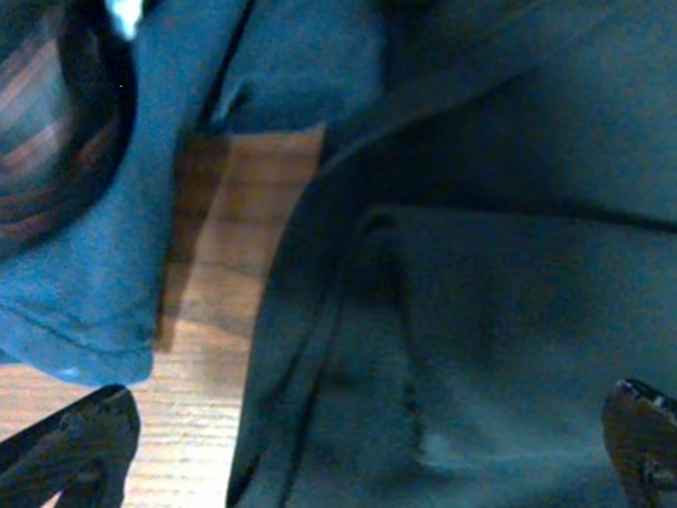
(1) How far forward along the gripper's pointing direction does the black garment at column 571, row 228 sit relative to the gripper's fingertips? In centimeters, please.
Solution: 6.9 cm.
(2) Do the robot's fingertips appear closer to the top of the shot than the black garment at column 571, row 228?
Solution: No.
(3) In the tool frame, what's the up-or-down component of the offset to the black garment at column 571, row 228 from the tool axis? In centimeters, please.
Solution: 0.6 cm up.
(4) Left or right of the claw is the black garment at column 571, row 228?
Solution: Right.
